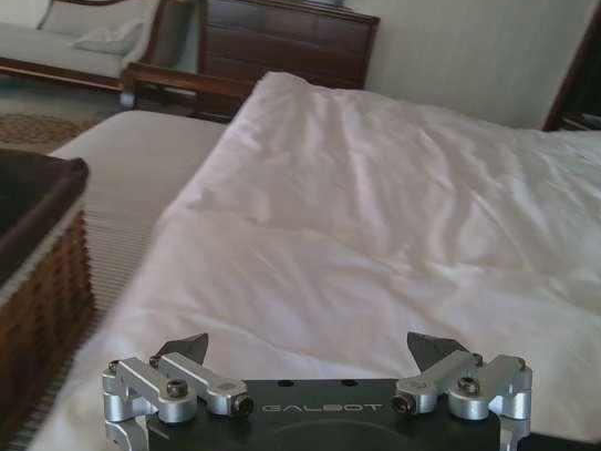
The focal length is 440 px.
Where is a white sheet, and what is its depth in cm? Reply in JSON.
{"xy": [345, 222], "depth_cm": 61.5}
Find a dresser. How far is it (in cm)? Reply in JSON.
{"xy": [255, 33], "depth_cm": 283.9}
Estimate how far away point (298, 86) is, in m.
1.431
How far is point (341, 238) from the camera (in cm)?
56.3
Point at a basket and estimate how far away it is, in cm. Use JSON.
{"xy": [11, 299], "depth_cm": 37.4}
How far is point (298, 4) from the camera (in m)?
2.750
